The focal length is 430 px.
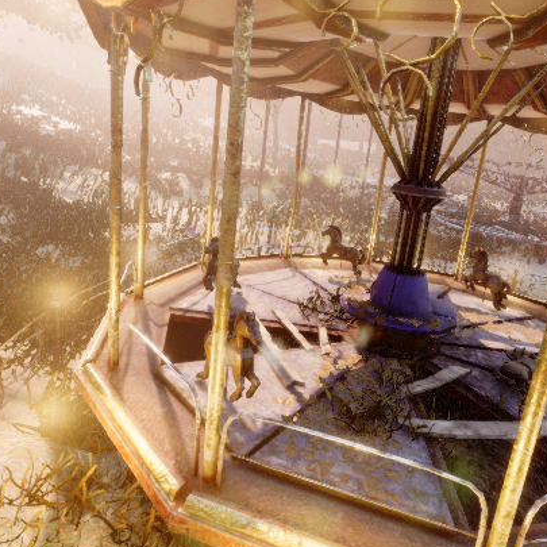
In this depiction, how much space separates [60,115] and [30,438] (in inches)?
1336

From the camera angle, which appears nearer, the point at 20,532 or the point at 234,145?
the point at 234,145

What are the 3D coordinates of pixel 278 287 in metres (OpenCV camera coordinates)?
(0.13, 0.23, 7.88)

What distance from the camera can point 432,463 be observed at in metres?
3.79

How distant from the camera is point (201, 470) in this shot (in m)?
3.37

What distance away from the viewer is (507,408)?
4623 millimetres

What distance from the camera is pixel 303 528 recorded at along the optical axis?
2932 mm

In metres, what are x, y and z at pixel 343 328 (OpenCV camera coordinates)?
(1.06, 0.80, 6.34)

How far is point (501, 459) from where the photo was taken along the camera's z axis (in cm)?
472

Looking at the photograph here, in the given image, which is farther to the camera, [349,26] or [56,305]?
[56,305]

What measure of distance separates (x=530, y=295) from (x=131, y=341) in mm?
12898

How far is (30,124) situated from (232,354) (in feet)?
91.7

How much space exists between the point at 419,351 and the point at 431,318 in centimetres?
50

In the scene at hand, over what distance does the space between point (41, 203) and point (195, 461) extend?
13839 mm

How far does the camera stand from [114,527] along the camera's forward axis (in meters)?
4.04

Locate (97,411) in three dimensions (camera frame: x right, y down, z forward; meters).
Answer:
(-1.54, 1.21, 4.04)

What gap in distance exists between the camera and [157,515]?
161 inches

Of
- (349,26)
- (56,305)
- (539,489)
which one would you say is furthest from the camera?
(56,305)

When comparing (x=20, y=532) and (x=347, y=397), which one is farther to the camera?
(x=347, y=397)

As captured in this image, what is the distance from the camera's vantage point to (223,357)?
295 cm

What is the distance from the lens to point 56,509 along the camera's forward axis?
14.1 feet

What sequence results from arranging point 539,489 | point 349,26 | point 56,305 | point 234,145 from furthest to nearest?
point 56,305 → point 539,489 → point 349,26 → point 234,145

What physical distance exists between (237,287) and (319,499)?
4.43 m
